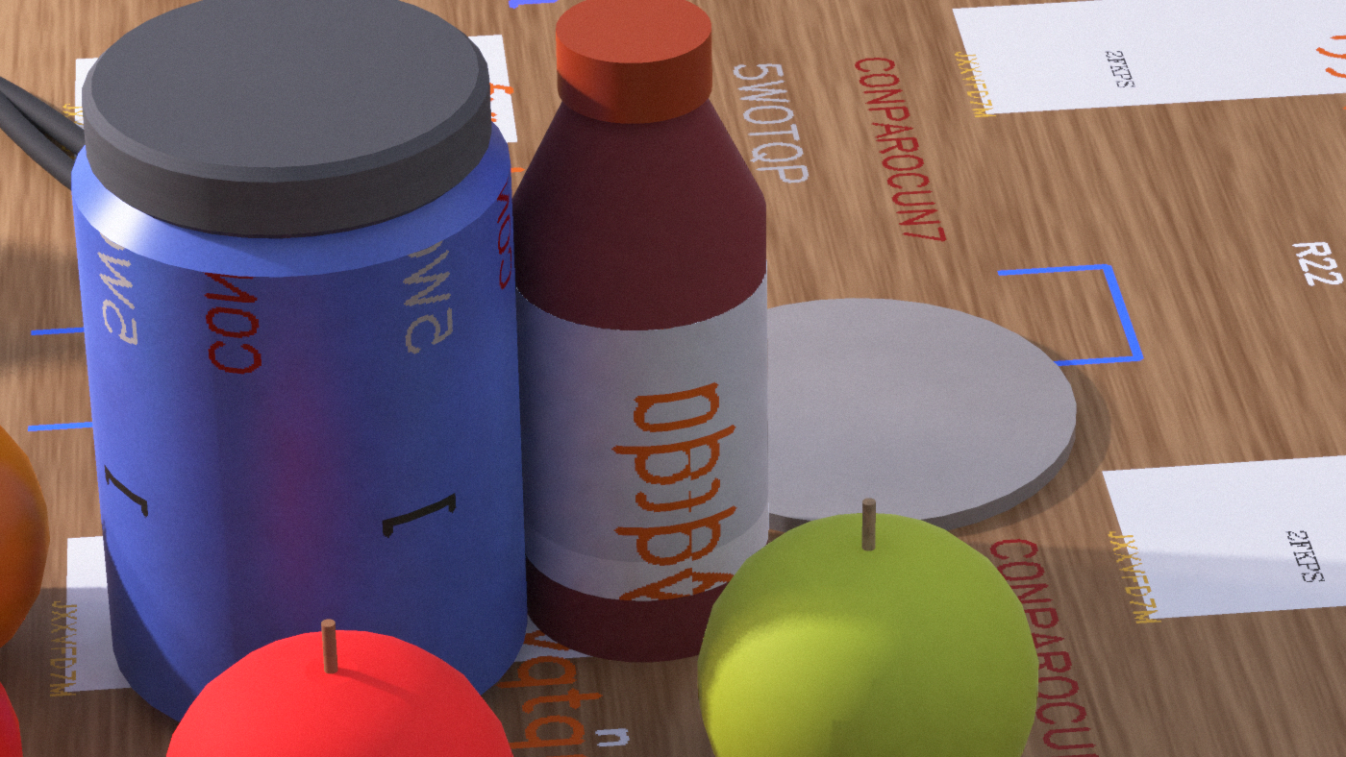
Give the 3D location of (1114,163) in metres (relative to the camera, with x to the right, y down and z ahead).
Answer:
(0.105, -0.051, 1.157)

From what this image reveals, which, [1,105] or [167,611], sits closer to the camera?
[167,611]

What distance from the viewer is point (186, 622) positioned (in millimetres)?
940

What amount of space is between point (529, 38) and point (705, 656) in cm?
33.4

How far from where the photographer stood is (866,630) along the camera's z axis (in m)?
0.893

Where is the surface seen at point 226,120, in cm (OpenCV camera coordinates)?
(-8.3, -4.8, 90.3)

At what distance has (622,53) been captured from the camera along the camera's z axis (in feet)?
3.036

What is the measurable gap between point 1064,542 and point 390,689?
0.198m

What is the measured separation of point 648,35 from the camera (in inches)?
36.69

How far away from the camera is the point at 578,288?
0.939 metres

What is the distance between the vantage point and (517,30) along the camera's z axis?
4.005 feet

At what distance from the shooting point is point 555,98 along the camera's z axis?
1189 mm

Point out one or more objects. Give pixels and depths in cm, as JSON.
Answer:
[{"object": "bottle", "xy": [638, 340], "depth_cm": 94.2}]

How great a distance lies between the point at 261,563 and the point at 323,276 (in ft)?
0.211

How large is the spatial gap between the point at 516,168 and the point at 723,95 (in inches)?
2.41

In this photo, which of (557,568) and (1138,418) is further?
(1138,418)

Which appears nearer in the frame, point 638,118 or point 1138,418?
point 638,118

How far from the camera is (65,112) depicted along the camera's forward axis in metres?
1.187
